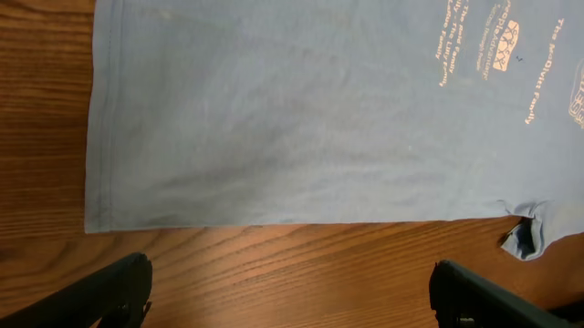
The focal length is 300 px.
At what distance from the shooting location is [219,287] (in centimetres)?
25.8

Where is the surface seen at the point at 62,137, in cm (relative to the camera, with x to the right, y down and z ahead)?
(-14.7, -1.8, 18.8)

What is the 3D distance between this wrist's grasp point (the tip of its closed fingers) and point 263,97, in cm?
14.8

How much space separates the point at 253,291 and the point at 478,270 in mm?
279

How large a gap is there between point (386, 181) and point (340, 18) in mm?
145

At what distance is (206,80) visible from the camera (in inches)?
7.95

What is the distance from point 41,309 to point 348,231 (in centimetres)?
24.7

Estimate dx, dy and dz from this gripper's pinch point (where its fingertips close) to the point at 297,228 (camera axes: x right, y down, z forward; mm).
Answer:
(5, 23, 168)

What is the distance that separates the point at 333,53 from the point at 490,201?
0.25 metres

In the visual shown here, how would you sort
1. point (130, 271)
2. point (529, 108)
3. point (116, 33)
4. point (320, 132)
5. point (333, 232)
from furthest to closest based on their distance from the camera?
point (529, 108)
point (333, 232)
point (320, 132)
point (116, 33)
point (130, 271)

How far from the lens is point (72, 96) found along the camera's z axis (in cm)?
18.3

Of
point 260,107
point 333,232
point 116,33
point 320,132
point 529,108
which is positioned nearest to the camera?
point 116,33

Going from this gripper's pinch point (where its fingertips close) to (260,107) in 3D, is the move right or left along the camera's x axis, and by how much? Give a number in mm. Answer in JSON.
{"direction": "left", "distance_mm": 23}

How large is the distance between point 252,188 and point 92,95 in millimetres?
124

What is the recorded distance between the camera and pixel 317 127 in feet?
0.77

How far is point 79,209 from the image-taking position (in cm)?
20.4

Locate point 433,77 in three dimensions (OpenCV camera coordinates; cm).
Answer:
(12.1, -7.5, 25.4)

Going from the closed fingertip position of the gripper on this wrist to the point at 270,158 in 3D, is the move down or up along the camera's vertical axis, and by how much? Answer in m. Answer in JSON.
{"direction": "up", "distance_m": 0.039}

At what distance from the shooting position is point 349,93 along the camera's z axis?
0.23 metres

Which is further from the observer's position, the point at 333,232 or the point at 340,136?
the point at 333,232

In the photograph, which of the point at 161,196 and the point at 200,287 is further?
the point at 200,287

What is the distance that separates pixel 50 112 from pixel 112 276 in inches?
6.34

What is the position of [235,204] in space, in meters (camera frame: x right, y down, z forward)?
(-0.046, 0.032, 0.238)

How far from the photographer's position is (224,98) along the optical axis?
0.21m

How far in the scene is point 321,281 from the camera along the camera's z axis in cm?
29.1

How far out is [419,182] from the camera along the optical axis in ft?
0.94

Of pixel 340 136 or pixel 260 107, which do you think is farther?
pixel 340 136
